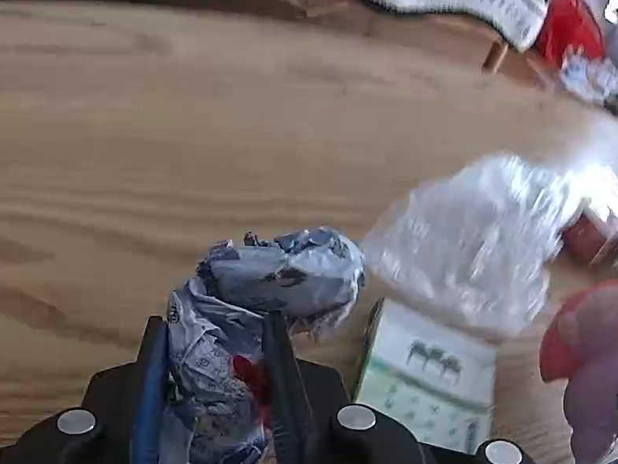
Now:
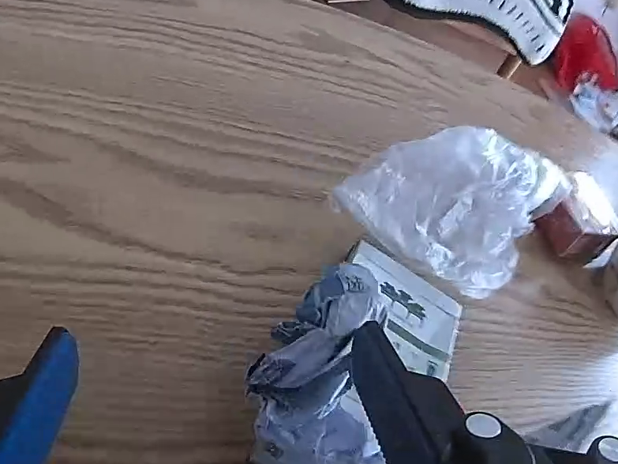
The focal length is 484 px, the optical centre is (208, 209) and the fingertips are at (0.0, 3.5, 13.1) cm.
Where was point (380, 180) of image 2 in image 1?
[403, 232]
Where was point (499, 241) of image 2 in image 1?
[530, 272]
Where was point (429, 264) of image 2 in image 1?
[461, 312]
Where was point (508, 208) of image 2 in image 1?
[537, 236]
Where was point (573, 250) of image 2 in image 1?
[600, 256]
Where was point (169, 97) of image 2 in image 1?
[157, 164]
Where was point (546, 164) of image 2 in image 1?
[568, 178]
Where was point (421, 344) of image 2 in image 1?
[459, 400]
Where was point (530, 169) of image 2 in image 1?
[556, 192]
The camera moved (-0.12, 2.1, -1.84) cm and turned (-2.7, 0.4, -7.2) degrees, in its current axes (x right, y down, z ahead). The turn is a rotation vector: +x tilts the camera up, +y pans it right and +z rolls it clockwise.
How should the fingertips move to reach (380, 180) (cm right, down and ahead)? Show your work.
In image 1: (403, 232)
Lens distortion: too large to triangulate
Estimated depth ≈ 18.3 cm
Right of the camera ≈ 6.8 cm
Down from the camera ≈ -1.2 cm
From the fingertips = (right, down, depth) - fingertips = (6.8, -1.2, 18.3) - (0.0, 3.5, 13.1) = (6.8, -4.7, 5.2) cm
Between the fingers? no
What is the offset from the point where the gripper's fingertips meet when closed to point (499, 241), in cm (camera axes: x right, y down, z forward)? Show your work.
In image 1: (530, 272)
Lens distortion: too large to triangulate
Estimated depth ≈ 19.5 cm
Right of the camera ≈ 13.5 cm
Down from the camera ≈ 1.5 cm
From the fingertips = (right, down, depth) - fingertips = (13.5, 1.5, 19.5) - (0.0, 3.5, 13.1) = (13.5, -2.0, 6.4) cm
Between the fingers? no
